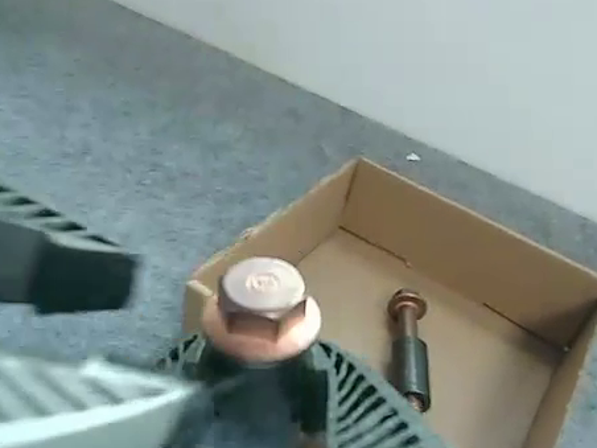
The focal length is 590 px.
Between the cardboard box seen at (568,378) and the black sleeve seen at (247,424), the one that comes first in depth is the black sleeve.
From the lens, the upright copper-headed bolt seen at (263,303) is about 106 millimetres away.
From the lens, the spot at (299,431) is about 121 millimetres away.
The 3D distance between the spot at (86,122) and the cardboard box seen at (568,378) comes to 358 millimetres.
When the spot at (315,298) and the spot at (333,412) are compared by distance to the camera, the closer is the spot at (333,412).
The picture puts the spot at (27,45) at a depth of 524 millimetres.
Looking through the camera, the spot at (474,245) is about 337 millimetres away.
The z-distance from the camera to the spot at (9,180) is 368 millimetres.
